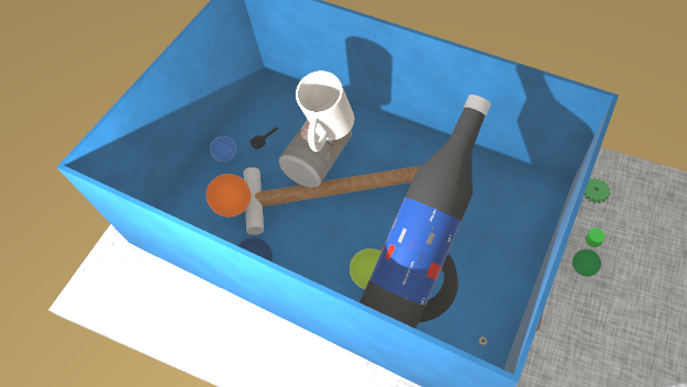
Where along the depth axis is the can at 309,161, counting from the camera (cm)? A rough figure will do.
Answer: 86
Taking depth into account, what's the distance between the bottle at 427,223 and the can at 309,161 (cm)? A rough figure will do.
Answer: 26
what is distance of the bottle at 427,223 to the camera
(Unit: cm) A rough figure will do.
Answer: 67
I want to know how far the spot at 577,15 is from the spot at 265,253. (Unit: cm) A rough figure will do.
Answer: 177
